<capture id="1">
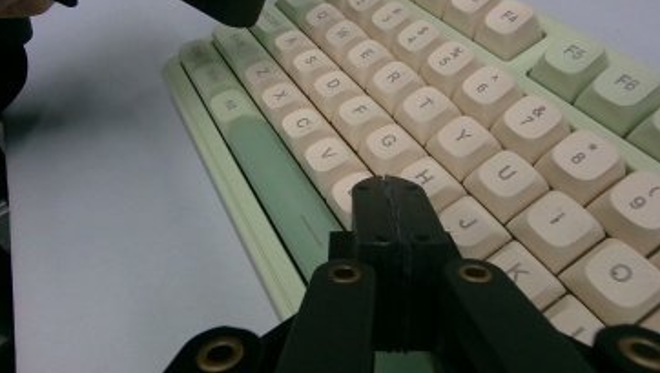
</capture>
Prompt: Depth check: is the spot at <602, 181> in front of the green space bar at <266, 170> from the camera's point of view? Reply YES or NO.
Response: YES

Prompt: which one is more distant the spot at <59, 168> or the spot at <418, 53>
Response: the spot at <59, 168>

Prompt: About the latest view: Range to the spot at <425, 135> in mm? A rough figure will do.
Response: 130 mm

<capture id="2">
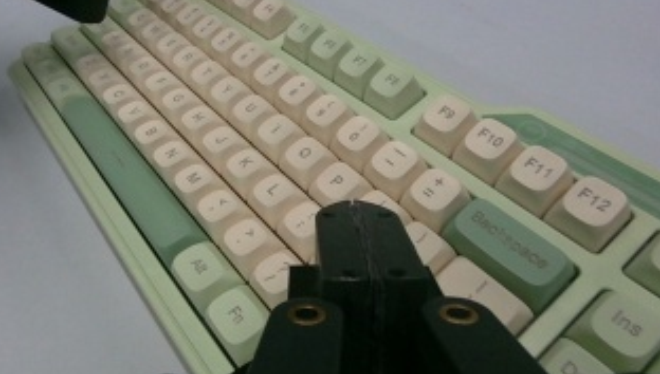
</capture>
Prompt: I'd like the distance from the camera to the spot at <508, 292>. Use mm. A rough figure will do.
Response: 130 mm

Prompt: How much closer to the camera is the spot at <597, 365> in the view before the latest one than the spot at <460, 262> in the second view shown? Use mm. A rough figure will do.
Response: 85 mm

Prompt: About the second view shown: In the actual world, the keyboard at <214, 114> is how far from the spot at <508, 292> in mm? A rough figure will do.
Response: 136 mm

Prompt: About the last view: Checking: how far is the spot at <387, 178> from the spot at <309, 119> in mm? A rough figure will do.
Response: 44 mm

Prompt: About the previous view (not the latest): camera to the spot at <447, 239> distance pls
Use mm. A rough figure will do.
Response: 73 mm

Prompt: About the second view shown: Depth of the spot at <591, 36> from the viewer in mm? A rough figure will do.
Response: 244 mm

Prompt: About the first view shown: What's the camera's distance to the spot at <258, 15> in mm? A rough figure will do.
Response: 153 mm

